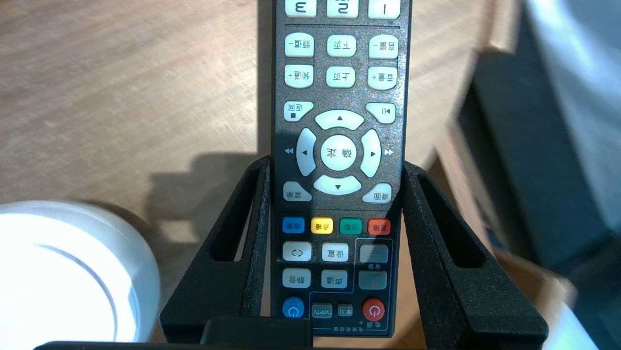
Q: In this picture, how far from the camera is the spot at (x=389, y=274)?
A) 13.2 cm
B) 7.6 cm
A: A)
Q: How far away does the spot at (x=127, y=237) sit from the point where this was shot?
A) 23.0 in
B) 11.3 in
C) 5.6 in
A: C)
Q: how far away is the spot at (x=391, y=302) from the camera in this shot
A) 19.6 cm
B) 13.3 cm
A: B)
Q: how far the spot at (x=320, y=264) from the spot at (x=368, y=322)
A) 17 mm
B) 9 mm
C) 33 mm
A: C)
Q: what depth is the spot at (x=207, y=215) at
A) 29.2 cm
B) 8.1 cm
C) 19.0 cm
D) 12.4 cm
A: C)
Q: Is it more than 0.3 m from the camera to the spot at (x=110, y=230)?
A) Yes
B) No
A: B)
